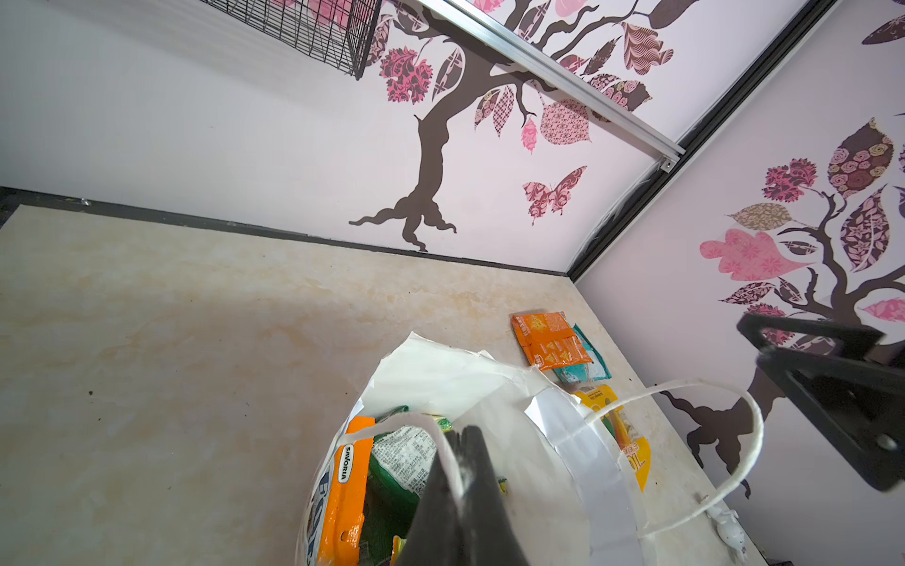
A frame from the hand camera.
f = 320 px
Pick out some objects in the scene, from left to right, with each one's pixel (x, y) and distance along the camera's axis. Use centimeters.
1. orange snack package: [344, 519], 22.3 cm
2. green snack bag: [401, 460], 31.1 cm
3. orange snack package: [547, 340], 67.5 cm
4. white paper bag: [572, 497], 26.1 cm
5. teal food packet: [597, 370], 70.5 cm
6. yellow snack bag: [635, 447], 54.7 cm

